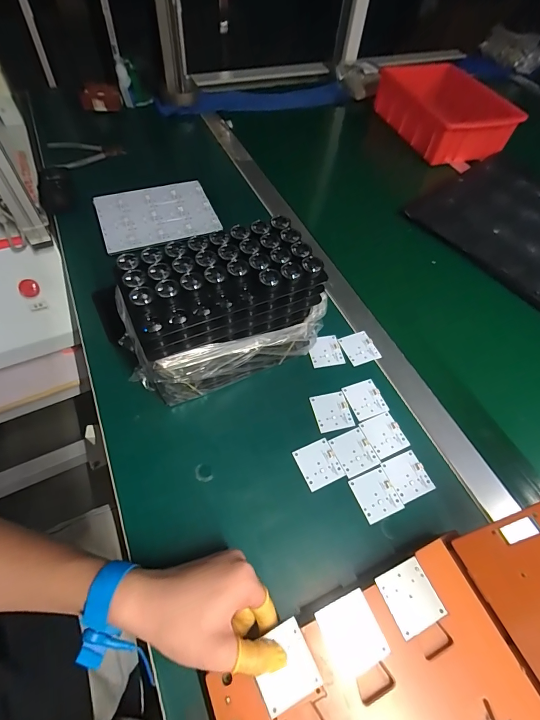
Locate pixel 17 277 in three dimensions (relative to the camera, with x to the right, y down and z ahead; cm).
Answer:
(-41.9, -13.6, 58.9)

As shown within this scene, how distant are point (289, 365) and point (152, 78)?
76.0 cm

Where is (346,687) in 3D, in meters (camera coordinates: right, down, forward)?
(0.059, 0.250, 0.271)

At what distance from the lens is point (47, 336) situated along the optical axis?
62.6cm

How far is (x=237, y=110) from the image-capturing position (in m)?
0.839

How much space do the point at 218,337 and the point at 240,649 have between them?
0.255 metres

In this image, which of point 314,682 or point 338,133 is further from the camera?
point 338,133

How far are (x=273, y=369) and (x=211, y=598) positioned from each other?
0.266m

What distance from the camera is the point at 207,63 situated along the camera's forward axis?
3.476 feet

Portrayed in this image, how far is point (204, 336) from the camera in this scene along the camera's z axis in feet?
1.151

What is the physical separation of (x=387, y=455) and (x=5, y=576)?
0.373 meters

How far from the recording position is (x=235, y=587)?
0.890 feet

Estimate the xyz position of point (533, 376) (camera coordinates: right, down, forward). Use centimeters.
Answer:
(38.4, 2.5, 51.9)

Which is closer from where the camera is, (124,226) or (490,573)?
(490,573)

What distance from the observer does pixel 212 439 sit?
413mm

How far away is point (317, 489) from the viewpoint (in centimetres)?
38.4

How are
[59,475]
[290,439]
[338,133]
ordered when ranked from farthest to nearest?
1. [338,133]
2. [59,475]
3. [290,439]

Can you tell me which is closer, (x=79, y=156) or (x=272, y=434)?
(x=272, y=434)

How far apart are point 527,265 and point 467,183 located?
218 millimetres

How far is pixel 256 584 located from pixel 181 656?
0.223ft

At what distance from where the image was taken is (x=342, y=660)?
10.93 inches

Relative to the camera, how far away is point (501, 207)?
645 mm

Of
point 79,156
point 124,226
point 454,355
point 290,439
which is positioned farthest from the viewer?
point 79,156
